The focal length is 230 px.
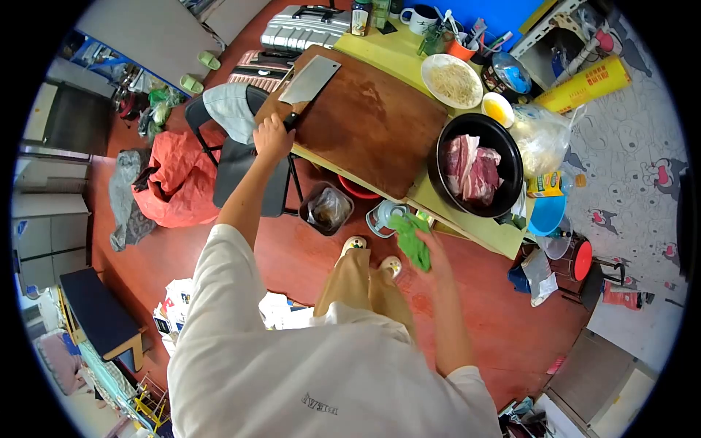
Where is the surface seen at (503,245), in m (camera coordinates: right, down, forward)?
(0.471, 0.063, 0.585)

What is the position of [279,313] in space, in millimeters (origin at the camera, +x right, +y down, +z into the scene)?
(-486, 586, 1360)

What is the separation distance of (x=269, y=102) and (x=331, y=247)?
96.7 centimetres

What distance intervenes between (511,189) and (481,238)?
20.3 centimetres

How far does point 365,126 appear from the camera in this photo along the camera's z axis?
0.513m

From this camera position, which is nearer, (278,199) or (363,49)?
(363,49)

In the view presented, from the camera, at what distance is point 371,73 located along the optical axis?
509 mm

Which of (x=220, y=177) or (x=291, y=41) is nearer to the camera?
(x=291, y=41)

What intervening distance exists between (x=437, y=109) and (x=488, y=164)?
21.0cm

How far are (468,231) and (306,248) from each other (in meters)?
0.983

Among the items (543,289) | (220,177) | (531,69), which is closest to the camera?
(531,69)

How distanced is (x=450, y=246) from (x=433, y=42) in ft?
4.064

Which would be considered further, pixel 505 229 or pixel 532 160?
pixel 505 229

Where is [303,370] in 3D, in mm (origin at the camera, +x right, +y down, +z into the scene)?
(-51, 151, 195)

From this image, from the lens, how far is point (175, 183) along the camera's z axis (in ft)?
2.885

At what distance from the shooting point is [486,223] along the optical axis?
59.7 cm

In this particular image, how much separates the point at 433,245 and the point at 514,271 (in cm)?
140.4

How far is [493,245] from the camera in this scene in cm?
59.5

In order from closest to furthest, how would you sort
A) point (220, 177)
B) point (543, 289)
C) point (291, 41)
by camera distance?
point (291, 41)
point (220, 177)
point (543, 289)

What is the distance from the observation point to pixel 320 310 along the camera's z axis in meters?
0.583

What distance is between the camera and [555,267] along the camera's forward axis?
1105 millimetres

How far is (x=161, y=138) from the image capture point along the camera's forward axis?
3.084 ft

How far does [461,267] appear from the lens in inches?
57.02
